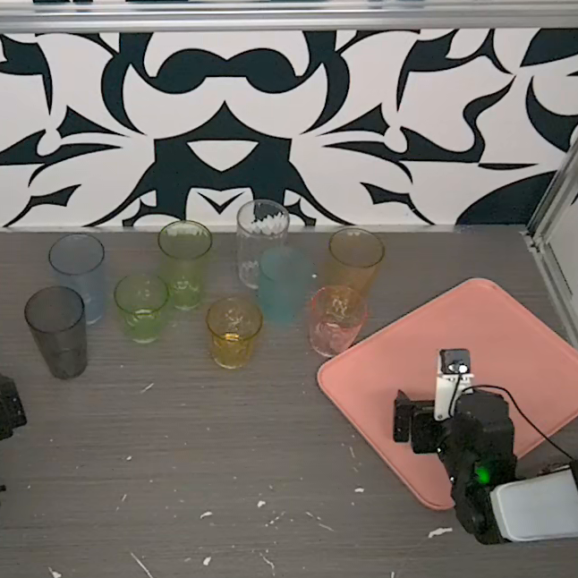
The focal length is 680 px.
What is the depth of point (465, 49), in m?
1.030
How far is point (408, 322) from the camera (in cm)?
110.4
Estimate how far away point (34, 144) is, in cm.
114.8
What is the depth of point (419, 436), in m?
0.890
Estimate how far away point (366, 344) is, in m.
1.074
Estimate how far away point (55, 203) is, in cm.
123.9
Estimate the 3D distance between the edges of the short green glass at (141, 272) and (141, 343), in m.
0.121
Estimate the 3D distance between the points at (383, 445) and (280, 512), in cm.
17.7
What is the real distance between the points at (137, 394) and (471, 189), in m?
0.711
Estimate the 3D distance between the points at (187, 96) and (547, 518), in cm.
77.7
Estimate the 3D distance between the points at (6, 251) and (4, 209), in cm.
7.8
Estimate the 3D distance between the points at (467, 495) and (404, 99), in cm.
64.0
